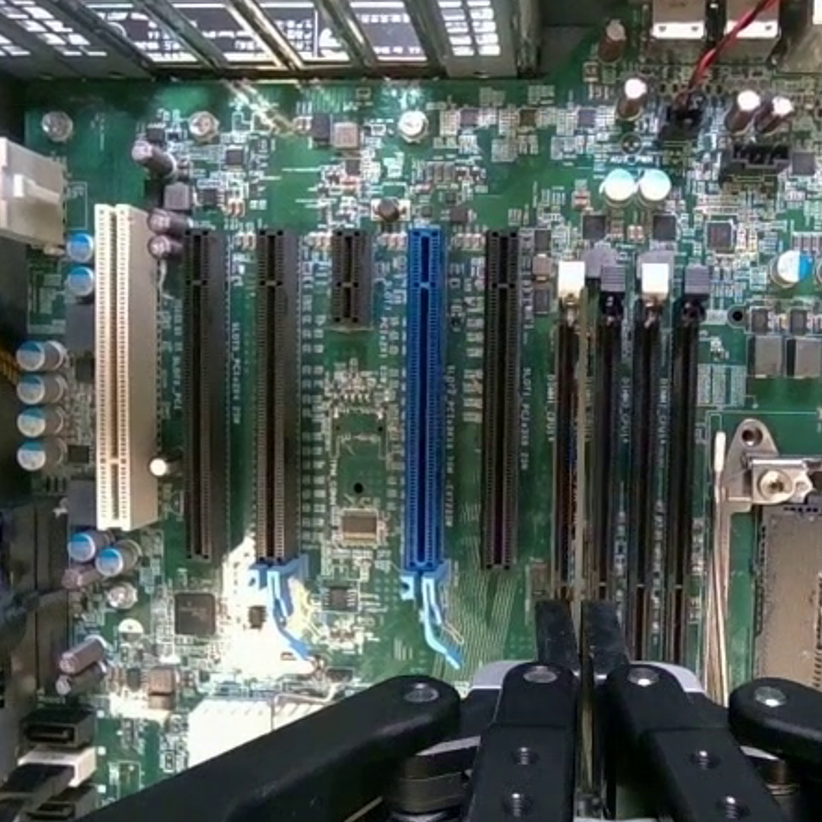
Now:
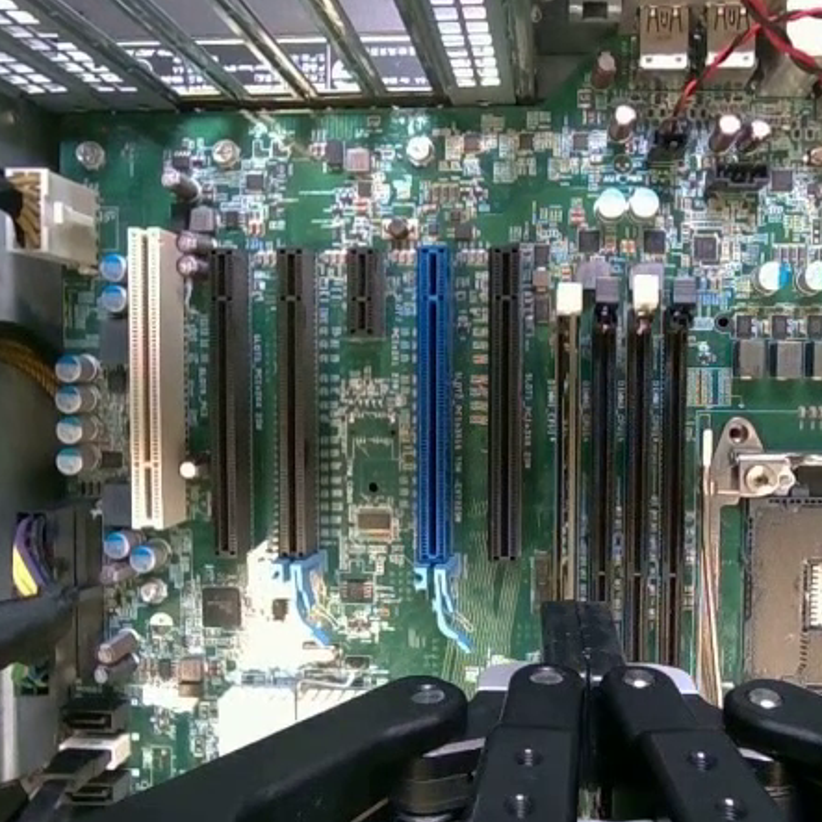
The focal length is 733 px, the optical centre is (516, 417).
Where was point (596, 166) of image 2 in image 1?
[603, 145]
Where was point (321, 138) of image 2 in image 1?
[307, 111]
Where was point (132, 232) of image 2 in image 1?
[100, 209]
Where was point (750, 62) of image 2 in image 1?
[773, 32]
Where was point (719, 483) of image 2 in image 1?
[730, 489]
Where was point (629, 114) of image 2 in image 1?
[640, 88]
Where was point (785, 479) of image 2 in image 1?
[802, 486]
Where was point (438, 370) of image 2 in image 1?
[429, 363]
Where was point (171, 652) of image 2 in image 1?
[141, 661]
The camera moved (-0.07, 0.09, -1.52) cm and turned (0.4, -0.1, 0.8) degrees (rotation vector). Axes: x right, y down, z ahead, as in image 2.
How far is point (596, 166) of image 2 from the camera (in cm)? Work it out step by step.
Same point in image 1: (603, 145)
Lens distortion: small
Without the rotation = (603, 145) rotated by (-0.4, 0.1, -0.8) degrees = (600, 150)
Disparity in y = 150 - 166 = -16 px
Pixels from centre = 150 - 417 = -267 px
Depth = (focal length * move down - pixels from centre * move ahead) / disparity = (733 * 0.09 - (-267) * (-1.52)) / (-16) = (65.97 - 405.84) / (-16) = -339.87 / (-16) = 21.2 cm
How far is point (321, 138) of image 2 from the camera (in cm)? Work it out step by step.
Same point in image 1: (307, 111)
Lens distortion: small
Without the rotation = (307, 111) rotated by (-0.4, 0.1, -0.8) degrees = (305, 120)
Disparity in y = 120 - 138 = -18 px
Pixels from centre = 120 - 417 = -297 px
Depth = (focal length * move down - pixels from centre * move ahead) / disparity = (733 * 0.09 - (-297) * (-1.52)) / (-18) = (65.97 - 451.44) / (-18) = -385.47 / (-18) = 21.4 cm
